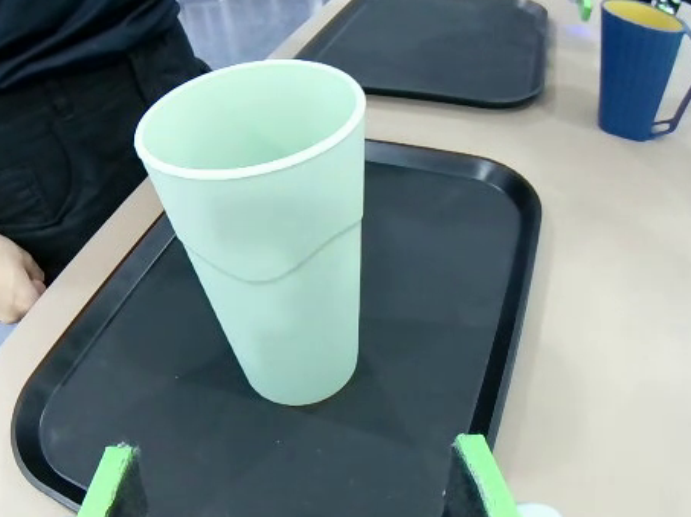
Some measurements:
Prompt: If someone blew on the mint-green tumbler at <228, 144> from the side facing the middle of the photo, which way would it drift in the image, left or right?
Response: Left

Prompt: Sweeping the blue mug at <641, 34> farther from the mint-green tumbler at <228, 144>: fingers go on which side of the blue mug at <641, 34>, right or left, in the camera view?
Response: Left

